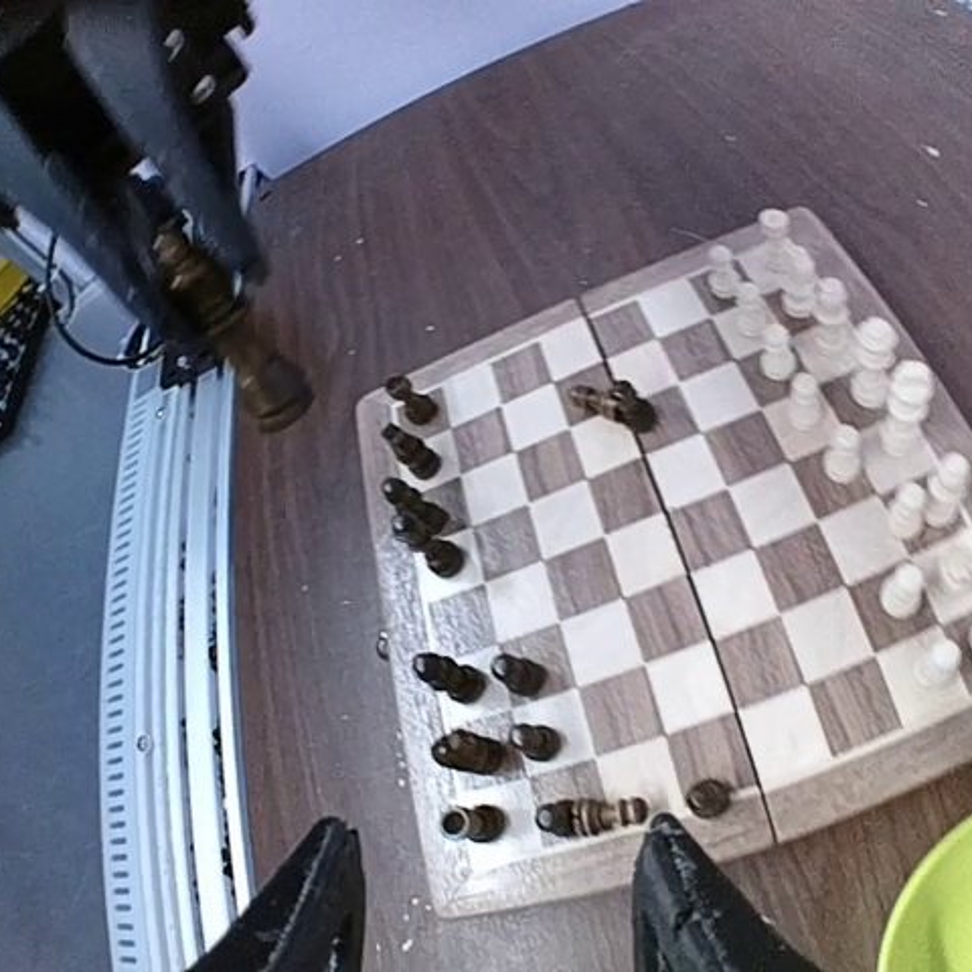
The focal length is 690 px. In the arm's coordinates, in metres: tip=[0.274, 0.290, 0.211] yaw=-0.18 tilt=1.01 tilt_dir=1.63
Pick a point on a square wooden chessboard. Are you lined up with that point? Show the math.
Square wooden chessboard: pixel (687, 576)
Going straight down, the gripper lands at: (670, 847)
Gap right in the image ≈ 0.022 m
Gap up in the image ≈ 0.109 m
Image right, in the arm's axes = (cos(yaw), sin(yaw)) = (cos(-0.18), sin(-0.18)) = (0.984, -0.179)
Image up, in the arm's axes = (-sin(yaw), cos(yaw)) = (0.179, 0.984)
Move = gap right × image right + gap up × image up = 0.022 × (0.984, -0.179) + 0.109 × (0.179, 0.984) = (0.041, 0.103) m
New position = tip + move = (0.274, 0.290) + (0.041, 0.103) = (0.315, 0.393) m
Length of the move = √(0.041² + 0.103²) = 0.111 m
Lined up (within 0.02 m)? 0.111 ≥ 0.02, so no
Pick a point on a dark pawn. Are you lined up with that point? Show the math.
Dark pawn: pixel (408, 446)
Going straight down, the gripper lands at: (670, 847)
Gap right in the image ≈ -0.097 m
Gap up in the image ≈ 0.188 m
Image right, in the arm's axes = (cos(yaw), sin(yaw)) = (cos(-0.18), sin(-0.18)) = (0.984, -0.179)
Image up, in the arm's axes = (-sin(yaw), cos(yaw)) = (0.179, 0.984)
Move = gap right × image right + gap up × image up = -0.097 × (0.984, -0.179) + 0.188 × (0.179, 0.984) = (-0.062, 0.202) m
New position = tip + move = (0.274, 0.290) + (-0.062, 0.202) = (0.212, 0.492) m
Length of the move = √((-0.062)² + 0.202²) = 0.211 m
Lined up (within 0.02 m)? 0.211 ≥ 0.02, so no
